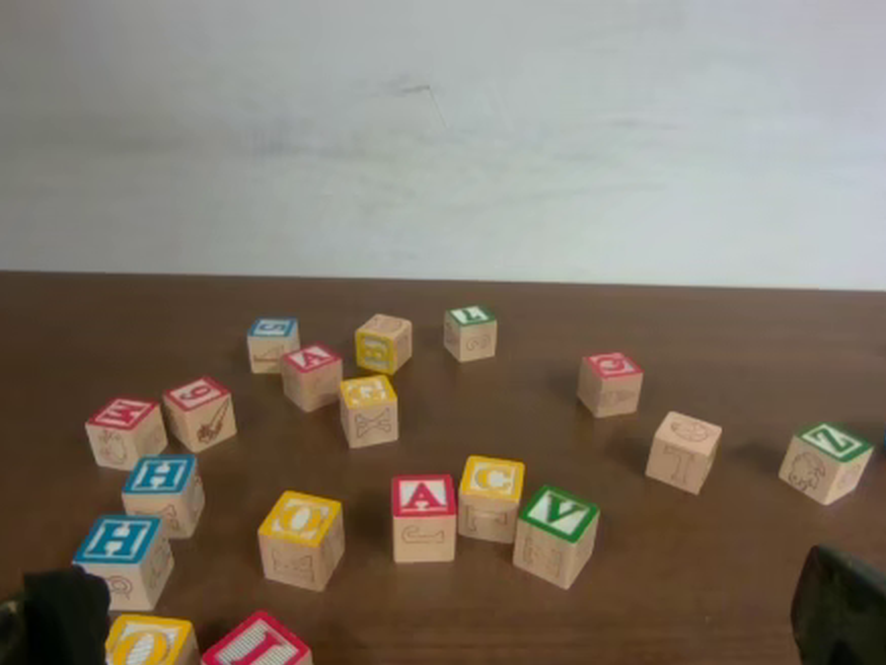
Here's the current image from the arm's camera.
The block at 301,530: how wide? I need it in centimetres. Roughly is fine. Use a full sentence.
For the block at 301,530, the width is 4 cm.
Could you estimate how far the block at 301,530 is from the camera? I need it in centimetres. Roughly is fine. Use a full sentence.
The block at 301,530 has a depth from the camera of 30 cm.
